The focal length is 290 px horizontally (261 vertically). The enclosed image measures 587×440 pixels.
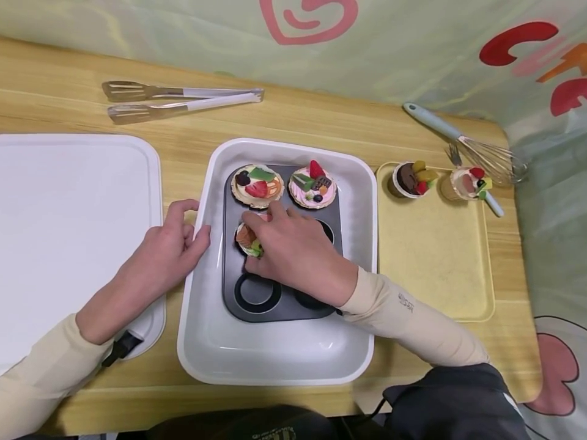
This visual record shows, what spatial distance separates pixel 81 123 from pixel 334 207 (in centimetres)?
40.5

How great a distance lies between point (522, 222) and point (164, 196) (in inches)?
25.83

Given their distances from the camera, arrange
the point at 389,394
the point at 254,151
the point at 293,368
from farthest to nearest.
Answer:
the point at 254,151 > the point at 293,368 > the point at 389,394

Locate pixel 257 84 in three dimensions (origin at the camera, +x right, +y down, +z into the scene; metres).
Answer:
(-0.064, -0.267, 0.509)

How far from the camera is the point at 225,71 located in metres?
0.489

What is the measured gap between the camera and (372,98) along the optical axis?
549mm

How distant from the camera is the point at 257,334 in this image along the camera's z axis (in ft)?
1.368

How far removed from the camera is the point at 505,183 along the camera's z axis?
22.24 inches

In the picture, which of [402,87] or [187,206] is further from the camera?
[402,87]

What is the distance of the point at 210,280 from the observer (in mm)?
411

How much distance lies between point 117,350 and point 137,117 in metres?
0.364

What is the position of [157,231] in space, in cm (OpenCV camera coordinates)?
(-15.2, 1.4, 32.1)

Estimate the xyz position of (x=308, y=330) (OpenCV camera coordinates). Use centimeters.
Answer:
(2.3, 18.6, 43.5)

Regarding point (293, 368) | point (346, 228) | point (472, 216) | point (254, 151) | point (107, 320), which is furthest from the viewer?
point (472, 216)

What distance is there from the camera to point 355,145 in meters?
0.532

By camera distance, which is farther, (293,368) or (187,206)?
(293,368)

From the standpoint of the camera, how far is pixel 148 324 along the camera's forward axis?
0.388 metres

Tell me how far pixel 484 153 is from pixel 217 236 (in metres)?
0.547

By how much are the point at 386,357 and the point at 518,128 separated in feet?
1.853

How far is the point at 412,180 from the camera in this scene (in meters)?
0.461

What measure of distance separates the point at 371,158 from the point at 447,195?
16.4cm

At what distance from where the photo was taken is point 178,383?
0.374 metres

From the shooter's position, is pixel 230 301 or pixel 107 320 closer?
pixel 107 320
